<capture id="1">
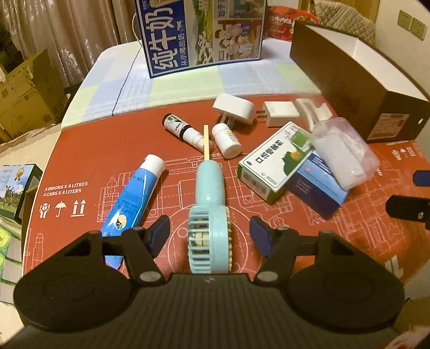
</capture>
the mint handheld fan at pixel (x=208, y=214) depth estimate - 15.7cm
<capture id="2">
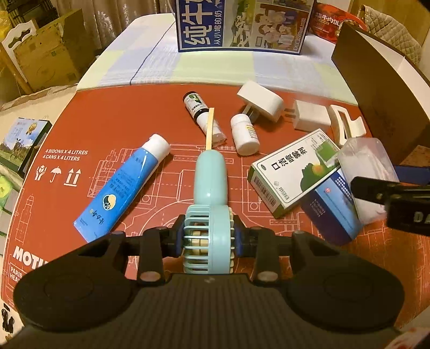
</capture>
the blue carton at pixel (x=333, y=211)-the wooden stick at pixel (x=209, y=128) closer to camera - The blue carton
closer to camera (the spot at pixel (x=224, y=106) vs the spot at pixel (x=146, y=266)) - The spot at pixel (x=146, y=266)
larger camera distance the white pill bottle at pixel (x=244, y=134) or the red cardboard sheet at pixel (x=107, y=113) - The red cardboard sheet
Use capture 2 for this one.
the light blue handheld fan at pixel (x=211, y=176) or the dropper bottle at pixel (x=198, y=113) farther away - The dropper bottle
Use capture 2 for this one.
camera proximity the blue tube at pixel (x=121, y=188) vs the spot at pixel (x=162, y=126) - The blue tube at pixel (x=121, y=188)
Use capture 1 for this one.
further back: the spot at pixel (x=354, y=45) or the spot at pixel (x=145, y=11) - The spot at pixel (x=354, y=45)
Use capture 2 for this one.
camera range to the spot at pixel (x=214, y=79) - 31.1cm
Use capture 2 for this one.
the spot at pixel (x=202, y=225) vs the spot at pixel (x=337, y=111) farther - The spot at pixel (x=337, y=111)
